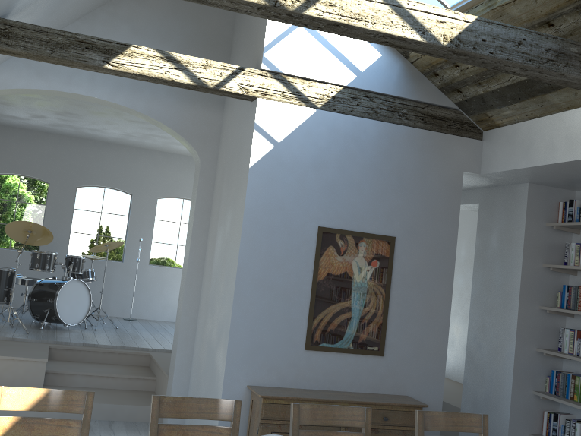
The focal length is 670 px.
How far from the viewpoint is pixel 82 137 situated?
11152 mm

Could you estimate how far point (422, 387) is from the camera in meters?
6.07

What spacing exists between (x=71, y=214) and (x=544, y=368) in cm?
785

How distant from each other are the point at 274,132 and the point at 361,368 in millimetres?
2156

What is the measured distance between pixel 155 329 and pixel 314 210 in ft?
17.7

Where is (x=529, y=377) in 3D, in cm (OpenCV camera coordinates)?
(223, 148, 644)

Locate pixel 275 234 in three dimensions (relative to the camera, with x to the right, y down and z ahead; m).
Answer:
(-0.13, 0.14, 5.65)

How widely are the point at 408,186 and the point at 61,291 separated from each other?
16.8ft

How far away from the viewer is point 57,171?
11.2m

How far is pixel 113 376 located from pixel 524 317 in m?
4.30

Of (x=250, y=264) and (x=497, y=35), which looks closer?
(x=497, y=35)

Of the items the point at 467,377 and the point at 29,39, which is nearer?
the point at 29,39

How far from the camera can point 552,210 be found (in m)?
6.59

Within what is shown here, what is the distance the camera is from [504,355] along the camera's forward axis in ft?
21.4

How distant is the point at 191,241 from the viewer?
22.0 ft

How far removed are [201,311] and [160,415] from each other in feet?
10.6

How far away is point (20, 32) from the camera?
503cm

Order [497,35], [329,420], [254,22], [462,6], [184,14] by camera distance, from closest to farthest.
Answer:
[329,420]
[497,35]
[462,6]
[254,22]
[184,14]

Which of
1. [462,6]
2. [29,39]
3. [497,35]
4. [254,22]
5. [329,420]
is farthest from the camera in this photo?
[254,22]

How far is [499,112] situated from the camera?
5.94 meters

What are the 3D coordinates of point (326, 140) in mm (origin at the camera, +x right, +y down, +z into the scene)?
(314, -668, 5832)

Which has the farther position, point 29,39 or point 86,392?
point 29,39

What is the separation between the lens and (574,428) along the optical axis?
20.0ft
